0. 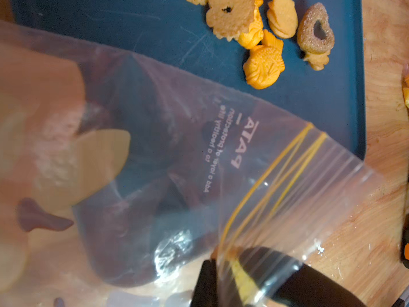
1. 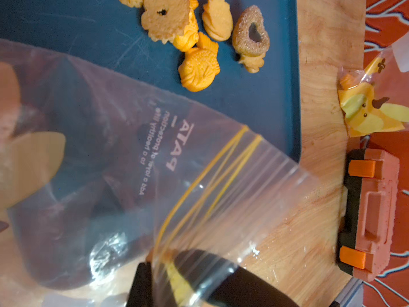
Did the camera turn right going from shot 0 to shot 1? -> Yes.
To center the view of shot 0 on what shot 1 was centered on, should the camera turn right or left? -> Right.
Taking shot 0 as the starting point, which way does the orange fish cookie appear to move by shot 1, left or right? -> Left.
